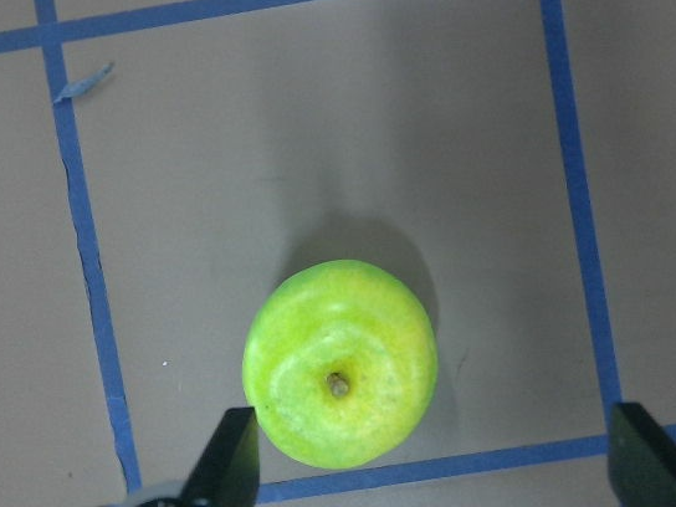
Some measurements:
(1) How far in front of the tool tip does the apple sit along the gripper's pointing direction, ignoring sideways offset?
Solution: 6 centimetres.
